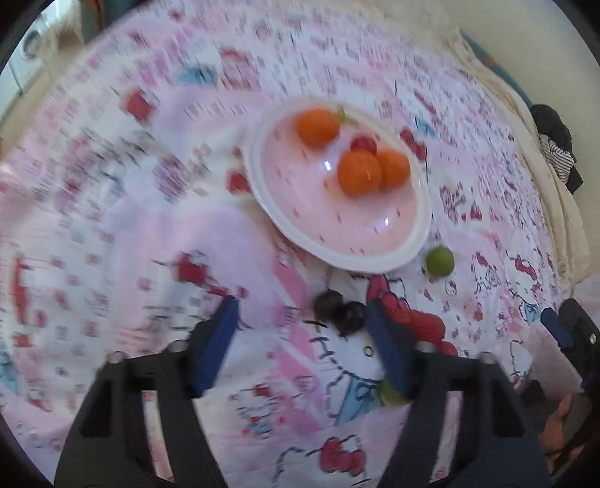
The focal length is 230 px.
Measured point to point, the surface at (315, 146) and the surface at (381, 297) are 15.8 centimeters apart.
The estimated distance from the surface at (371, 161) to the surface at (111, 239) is 21.9 centimeters.
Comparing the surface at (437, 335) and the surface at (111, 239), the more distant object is the surface at (437, 335).
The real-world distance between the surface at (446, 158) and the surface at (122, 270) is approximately 39.3 centimeters.
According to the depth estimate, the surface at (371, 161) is 19.4 centimeters from the camera.
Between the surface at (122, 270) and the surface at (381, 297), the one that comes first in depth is the surface at (122, 270).
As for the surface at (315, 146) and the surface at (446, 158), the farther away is the surface at (446, 158).
